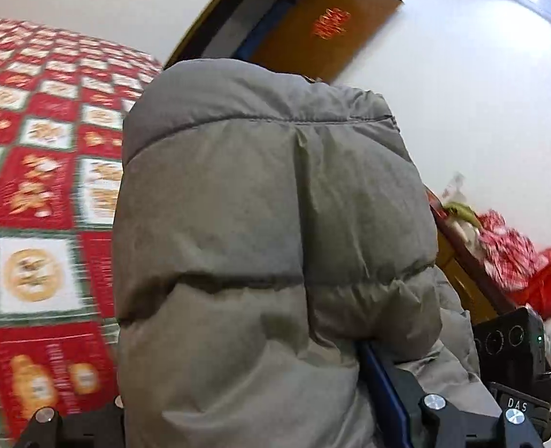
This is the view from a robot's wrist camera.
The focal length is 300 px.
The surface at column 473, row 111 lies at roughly 140.1cm from the camera.
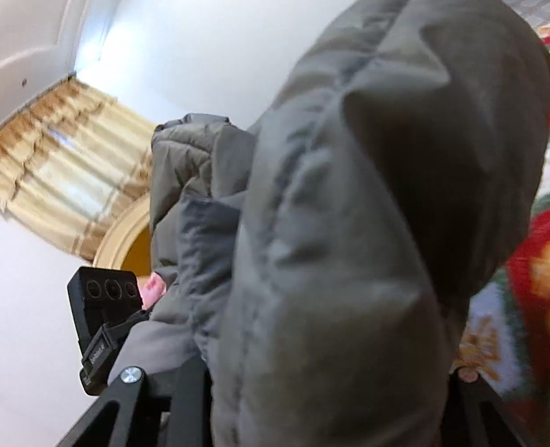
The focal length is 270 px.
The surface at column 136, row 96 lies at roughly 227.7cm from the camera.
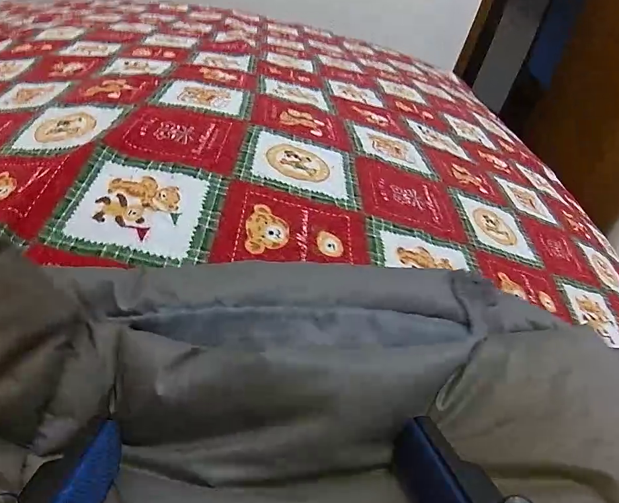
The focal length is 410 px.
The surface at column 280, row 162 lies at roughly 30.7cm from the camera.
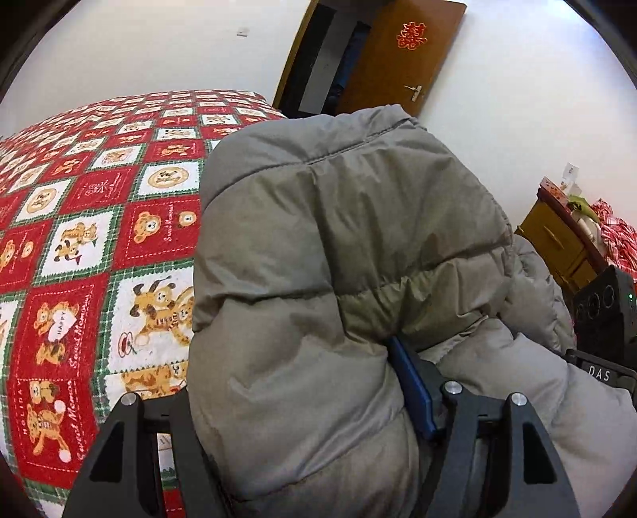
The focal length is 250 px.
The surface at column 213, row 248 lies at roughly 7.7cm from the camera.
